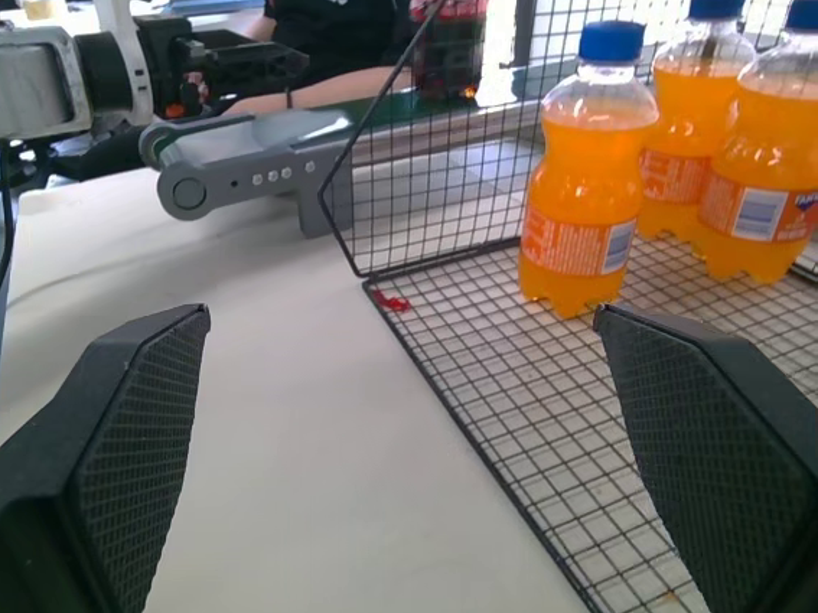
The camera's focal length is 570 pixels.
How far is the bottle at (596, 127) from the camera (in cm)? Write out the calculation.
Real size ≈ 16.0 cm
Edges: (566, 318), (613, 22)
Size in pixels = √((613 − 566)² + (318 − 22)²) = 300 px
Depth = focal length × real size ÷ size in pixels = 570 × 16.0 ÷ 300 = 30.4 cm
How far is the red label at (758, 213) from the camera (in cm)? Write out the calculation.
Real size ≈ 3.1 cm
Edges: (754, 240), (762, 189)
Size in pixels = √((762 − 754)² + (240 − 189)²) = 52 px
Depth = focal length × real size ÷ size in pixels = 570 × 3.1 ÷ 52 = 34.0 cm
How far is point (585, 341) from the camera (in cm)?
32.5
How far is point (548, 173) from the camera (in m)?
0.309
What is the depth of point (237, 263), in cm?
43.0
